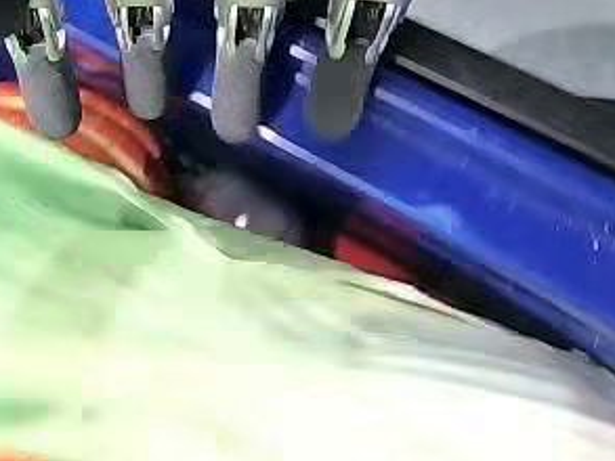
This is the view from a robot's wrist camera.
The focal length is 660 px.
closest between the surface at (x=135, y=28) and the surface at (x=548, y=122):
the surface at (x=135, y=28)
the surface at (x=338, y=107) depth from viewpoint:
15.4 cm
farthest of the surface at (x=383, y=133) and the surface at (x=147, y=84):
the surface at (x=383, y=133)
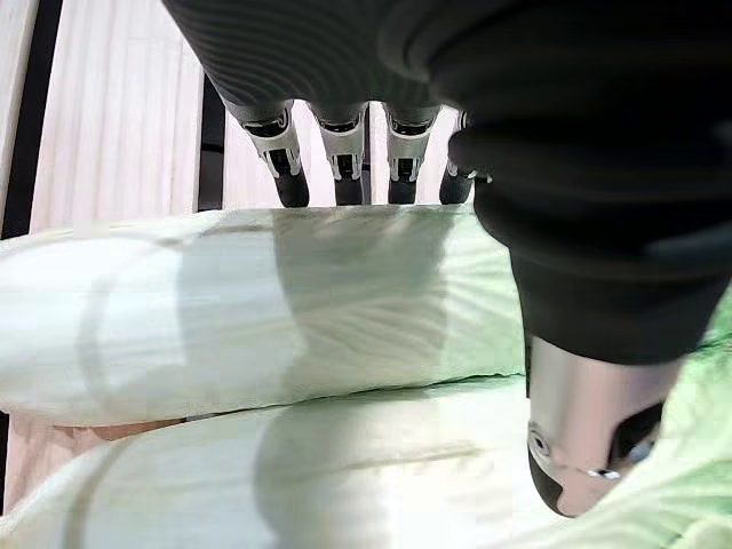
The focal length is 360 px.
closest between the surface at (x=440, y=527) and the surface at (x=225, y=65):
the surface at (x=225, y=65)
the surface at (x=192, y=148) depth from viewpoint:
16.6 cm
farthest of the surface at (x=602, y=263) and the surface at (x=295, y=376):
the surface at (x=295, y=376)
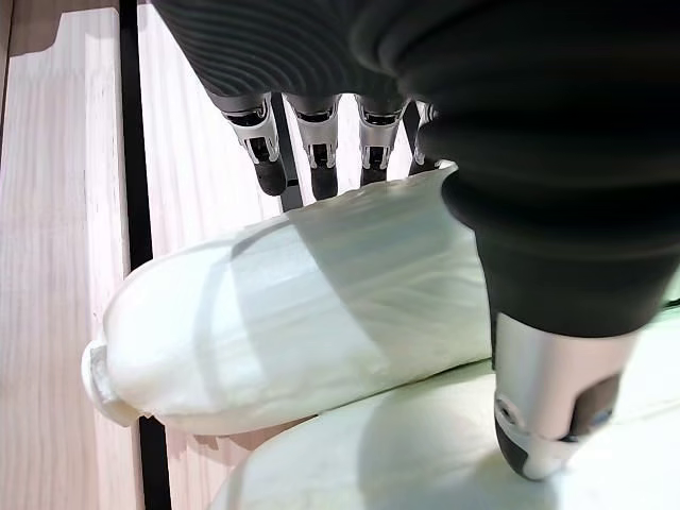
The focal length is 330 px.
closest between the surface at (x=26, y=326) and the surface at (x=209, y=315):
the surface at (x=209, y=315)
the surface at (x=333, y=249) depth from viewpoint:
10.5 cm
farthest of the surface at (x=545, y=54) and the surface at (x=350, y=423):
the surface at (x=350, y=423)
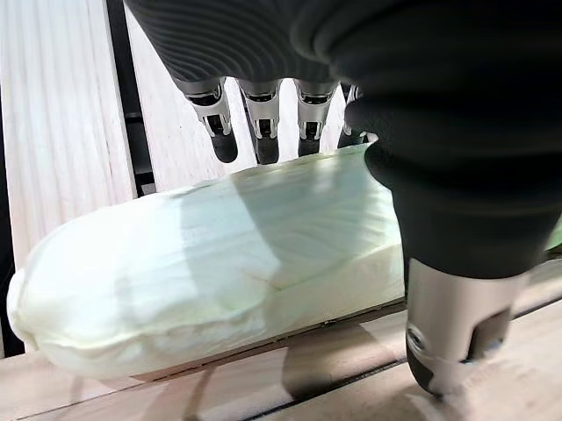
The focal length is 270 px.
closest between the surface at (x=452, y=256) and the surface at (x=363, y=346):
the surface at (x=452, y=256)
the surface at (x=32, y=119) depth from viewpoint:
15.8 cm
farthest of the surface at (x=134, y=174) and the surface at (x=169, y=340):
the surface at (x=134, y=174)
